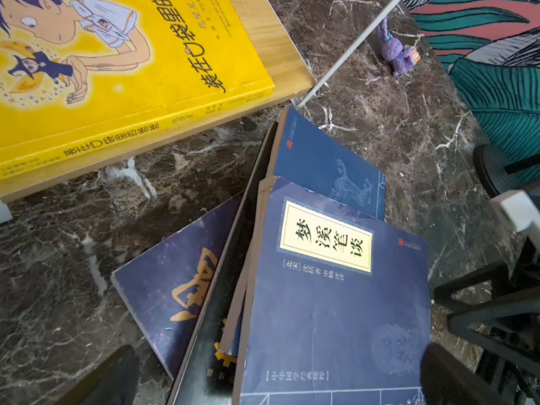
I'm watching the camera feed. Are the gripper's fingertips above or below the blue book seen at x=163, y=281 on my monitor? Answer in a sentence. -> The gripper's fingertips appear below the blue book seen at x=163, y=281 in the photo.
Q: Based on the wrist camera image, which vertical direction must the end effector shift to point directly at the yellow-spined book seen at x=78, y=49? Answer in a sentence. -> To face the yellow-spined book seen at x=78, y=49 head-on, the arm should shift in its camera frame up.
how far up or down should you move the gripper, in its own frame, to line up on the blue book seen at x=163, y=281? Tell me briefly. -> You'd move 4.0 centimeters down.
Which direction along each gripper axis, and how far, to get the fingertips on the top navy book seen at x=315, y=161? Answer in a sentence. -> For the jaws to reach the top navy book seen at x=315, y=161, they need to travel 3.2 centimeters right, 0.0 centimeters up and 17.3 centimeters forward.
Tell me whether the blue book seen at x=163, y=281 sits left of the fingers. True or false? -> True
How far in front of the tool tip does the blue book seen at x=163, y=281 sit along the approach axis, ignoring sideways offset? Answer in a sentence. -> The approach-axis offset between the TCP and the blue book seen at x=163, y=281 is 7.9 centimeters.
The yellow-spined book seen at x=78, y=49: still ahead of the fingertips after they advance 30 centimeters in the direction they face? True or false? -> False
